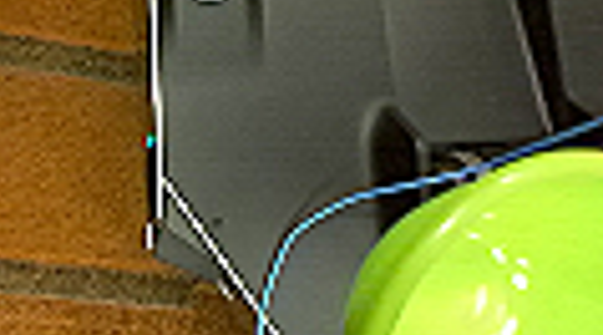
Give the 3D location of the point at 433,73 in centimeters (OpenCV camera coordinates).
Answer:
(14.1, -10.2, 52.0)

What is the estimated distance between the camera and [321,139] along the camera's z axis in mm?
432

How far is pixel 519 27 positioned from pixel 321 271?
379 millimetres

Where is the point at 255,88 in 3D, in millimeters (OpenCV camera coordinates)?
(-43, -73, 427)

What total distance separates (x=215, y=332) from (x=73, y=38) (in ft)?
1.637

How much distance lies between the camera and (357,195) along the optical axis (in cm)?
42.8

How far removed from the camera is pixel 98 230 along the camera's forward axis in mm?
663

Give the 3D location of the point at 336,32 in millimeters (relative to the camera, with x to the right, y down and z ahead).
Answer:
(33, -131, 456)

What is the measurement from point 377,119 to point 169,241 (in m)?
0.223

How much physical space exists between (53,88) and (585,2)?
0.697m

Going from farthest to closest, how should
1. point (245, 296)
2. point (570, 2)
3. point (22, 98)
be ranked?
point (22, 98) → point (570, 2) → point (245, 296)

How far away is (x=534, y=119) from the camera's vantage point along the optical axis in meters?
0.541

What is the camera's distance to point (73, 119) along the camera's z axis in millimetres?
659

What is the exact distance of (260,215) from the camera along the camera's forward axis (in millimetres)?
409

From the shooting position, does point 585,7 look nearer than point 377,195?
No

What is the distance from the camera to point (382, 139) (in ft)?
1.453

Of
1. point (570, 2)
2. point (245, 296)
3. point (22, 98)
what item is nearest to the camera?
point (245, 296)

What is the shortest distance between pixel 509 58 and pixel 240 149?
340 millimetres

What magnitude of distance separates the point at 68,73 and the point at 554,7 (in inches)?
25.20

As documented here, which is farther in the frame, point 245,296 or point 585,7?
point 585,7

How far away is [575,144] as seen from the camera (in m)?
0.525

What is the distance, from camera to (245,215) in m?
0.406

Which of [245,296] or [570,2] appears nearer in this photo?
[245,296]
